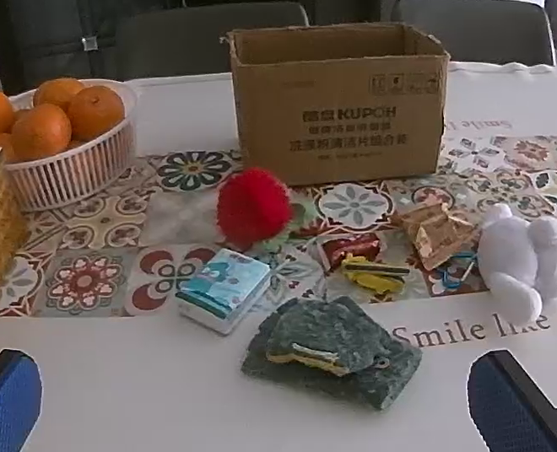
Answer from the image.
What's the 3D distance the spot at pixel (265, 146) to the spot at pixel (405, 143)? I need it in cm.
Roughly 15.8 centimeters.

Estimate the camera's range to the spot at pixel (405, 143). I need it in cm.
Roughly 56.9 centimeters.

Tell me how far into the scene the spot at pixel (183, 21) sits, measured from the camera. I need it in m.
Roughly 0.890 meters.

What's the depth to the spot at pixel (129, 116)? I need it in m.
Roughly 0.603 meters.

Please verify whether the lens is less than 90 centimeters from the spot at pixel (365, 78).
Yes.

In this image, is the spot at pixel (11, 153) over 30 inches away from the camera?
No.

